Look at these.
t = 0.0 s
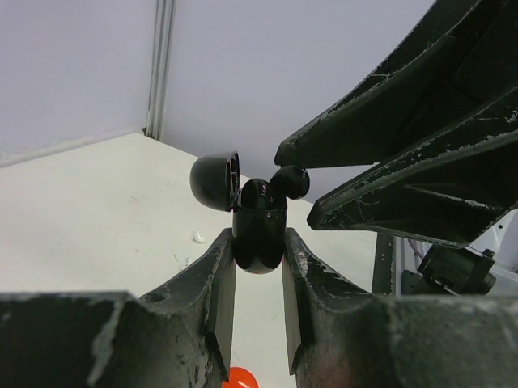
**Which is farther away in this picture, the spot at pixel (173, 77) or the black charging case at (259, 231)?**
the spot at pixel (173, 77)

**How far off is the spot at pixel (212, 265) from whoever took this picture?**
around 0.098m

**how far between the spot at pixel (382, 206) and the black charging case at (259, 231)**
around 0.050m

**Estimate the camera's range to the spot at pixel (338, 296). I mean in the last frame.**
around 0.073m

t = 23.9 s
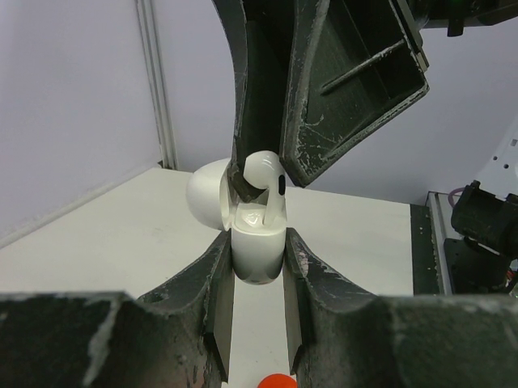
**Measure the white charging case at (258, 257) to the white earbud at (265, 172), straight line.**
around 0.032m

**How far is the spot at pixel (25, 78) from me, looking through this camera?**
around 0.573m

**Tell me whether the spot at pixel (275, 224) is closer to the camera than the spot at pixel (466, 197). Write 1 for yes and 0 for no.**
1

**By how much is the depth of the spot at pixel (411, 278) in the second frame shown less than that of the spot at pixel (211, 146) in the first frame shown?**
0.424m

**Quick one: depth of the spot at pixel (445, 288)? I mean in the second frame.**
around 0.464m

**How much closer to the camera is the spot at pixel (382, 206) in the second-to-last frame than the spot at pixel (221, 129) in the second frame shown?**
0.751m

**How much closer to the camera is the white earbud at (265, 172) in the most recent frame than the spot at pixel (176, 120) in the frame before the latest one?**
0.800m

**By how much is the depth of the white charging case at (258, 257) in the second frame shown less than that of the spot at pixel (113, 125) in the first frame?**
0.705m

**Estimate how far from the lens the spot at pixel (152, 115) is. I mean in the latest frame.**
around 0.903m

